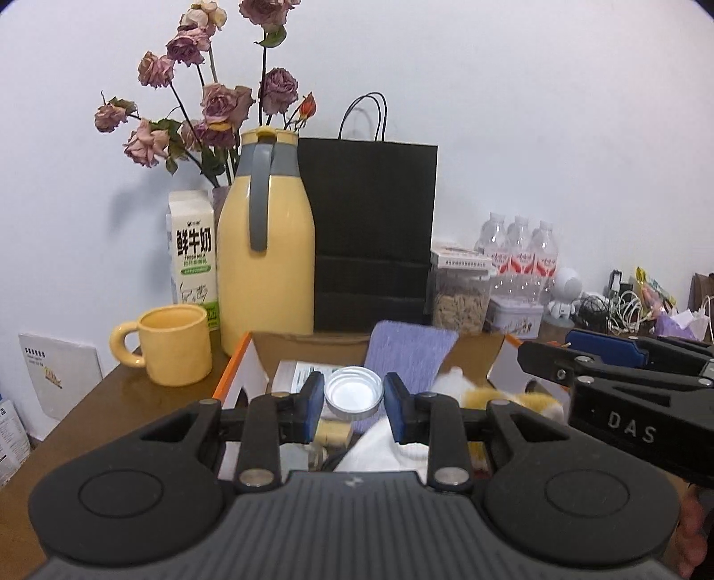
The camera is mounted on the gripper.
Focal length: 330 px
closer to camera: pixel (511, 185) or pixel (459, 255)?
pixel (459, 255)
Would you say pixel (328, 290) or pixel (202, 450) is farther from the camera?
pixel (328, 290)
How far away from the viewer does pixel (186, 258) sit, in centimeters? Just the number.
47.6
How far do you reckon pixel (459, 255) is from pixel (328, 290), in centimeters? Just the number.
22.6
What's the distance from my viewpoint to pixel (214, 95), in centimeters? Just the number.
36.9
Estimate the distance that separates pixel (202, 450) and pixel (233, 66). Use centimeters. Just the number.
72.8
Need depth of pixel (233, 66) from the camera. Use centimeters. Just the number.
53.5
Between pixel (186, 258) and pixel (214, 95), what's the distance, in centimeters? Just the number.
25.3
